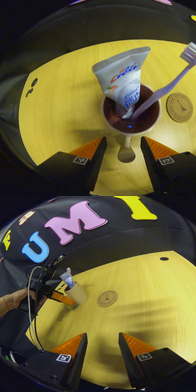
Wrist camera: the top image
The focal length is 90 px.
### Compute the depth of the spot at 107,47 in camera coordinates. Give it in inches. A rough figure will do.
12 inches

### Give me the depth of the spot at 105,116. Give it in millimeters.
106 millimeters

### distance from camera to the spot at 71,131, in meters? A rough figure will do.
0.21 meters

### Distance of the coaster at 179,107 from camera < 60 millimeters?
no

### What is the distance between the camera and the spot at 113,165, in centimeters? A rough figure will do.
15 centimeters

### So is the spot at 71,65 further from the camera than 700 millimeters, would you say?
no

